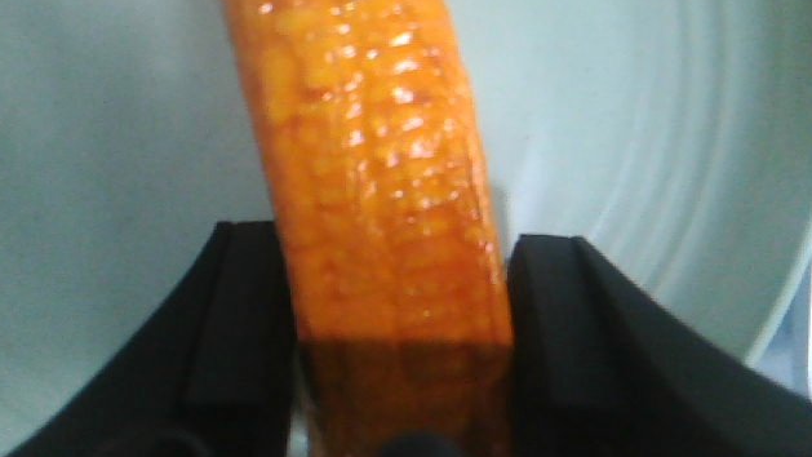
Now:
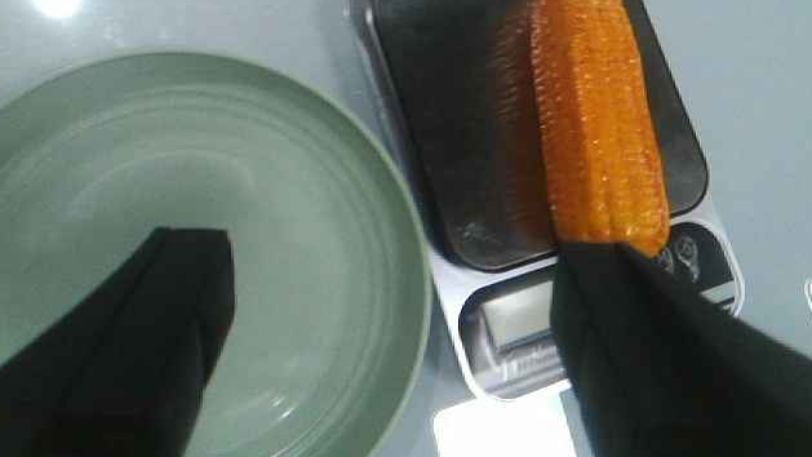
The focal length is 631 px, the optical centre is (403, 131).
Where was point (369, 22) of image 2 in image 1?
out of view
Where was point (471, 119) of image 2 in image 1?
out of view
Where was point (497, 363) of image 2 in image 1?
out of view
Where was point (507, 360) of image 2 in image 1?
out of view
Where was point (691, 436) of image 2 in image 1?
on the gripper
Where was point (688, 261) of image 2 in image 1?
out of view
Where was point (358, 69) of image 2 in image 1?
out of view
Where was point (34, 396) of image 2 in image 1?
on the gripper
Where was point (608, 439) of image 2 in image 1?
on the gripper
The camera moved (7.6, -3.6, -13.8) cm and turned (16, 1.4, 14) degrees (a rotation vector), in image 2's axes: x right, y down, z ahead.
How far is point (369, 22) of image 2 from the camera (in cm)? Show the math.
Same point in image 1: out of view, so can't triangulate
Depth by eye ≈ 27.6 cm
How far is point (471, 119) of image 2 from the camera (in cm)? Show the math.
Same point in image 1: out of view, so can't triangulate
Depth by eye ≈ 27.6 cm
